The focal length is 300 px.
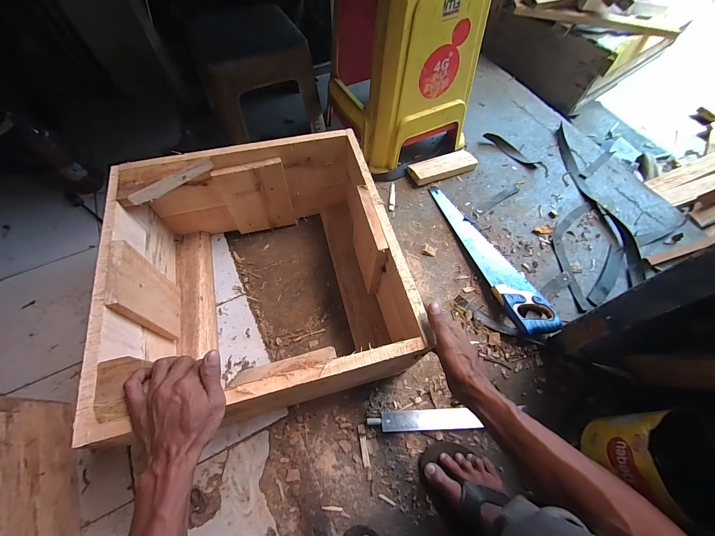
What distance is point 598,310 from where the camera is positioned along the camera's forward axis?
545mm

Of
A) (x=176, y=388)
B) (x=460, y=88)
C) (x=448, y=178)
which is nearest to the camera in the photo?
(x=176, y=388)

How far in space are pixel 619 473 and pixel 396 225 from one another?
2.121 ft

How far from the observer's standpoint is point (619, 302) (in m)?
0.503

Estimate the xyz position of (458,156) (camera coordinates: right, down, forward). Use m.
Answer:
(0.303, -0.335, 0.906)

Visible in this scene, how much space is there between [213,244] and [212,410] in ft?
1.692

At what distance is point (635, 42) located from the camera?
41.80 inches

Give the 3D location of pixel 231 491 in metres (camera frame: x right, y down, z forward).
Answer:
(-0.226, 0.402, 0.539)

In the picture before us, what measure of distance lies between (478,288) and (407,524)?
49.7 cm

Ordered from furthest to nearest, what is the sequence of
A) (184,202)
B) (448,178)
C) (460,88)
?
(448,178), (460,88), (184,202)

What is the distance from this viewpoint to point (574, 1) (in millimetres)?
1021

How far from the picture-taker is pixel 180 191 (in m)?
0.656

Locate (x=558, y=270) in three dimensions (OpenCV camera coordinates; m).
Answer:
(0.510, 0.005, 0.762)

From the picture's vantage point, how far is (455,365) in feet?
1.305

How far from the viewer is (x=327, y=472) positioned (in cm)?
56.6

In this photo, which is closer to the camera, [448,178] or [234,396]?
[234,396]

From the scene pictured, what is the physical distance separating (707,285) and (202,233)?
0.943 m

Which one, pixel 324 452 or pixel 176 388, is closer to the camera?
pixel 176 388

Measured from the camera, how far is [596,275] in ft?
2.477

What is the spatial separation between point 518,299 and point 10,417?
0.954 meters

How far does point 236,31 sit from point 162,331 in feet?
2.199

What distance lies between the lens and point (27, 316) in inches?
26.36

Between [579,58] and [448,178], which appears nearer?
[448,178]
